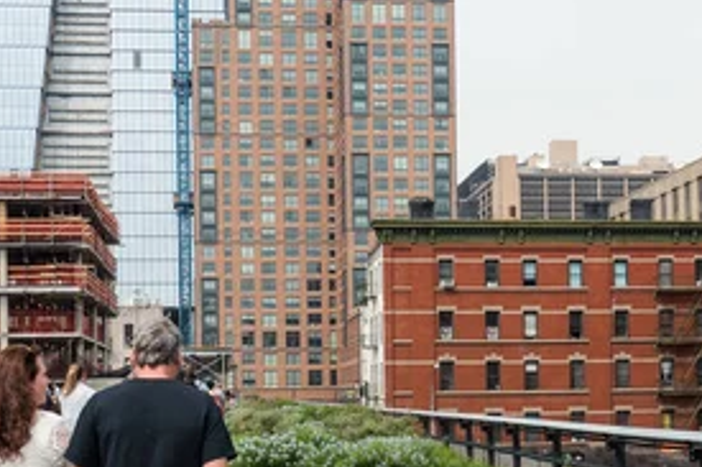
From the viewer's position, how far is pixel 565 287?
70.2 metres

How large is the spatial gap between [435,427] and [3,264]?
4693 cm

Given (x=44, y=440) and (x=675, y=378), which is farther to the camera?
(x=675, y=378)

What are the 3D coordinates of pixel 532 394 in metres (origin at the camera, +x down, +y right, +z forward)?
(10.03, 11.29, 69.05)

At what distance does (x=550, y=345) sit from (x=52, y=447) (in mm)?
65835

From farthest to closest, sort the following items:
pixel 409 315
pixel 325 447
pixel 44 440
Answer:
1. pixel 409 315
2. pixel 325 447
3. pixel 44 440

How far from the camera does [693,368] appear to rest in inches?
2821

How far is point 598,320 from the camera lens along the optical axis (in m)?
70.1

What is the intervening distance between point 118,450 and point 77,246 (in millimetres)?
65773

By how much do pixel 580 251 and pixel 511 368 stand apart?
8557 millimetres

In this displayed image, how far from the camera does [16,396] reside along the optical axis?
5.55m

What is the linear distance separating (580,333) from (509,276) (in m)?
5.77

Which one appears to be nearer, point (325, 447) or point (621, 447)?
point (621, 447)

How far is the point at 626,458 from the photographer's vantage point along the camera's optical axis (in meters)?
12.6

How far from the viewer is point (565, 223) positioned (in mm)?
69133

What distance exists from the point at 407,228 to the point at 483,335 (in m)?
8.26

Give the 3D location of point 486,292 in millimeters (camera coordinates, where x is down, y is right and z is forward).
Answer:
(3685, 8395, 69402)

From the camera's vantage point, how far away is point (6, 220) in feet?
230

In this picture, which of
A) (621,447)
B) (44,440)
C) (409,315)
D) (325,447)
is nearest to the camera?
(44,440)

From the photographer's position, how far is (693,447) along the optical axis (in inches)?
402

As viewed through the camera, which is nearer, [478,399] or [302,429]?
[302,429]

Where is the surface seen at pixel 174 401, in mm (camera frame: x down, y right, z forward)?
(769, -804, 5040)

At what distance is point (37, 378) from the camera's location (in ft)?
21.5
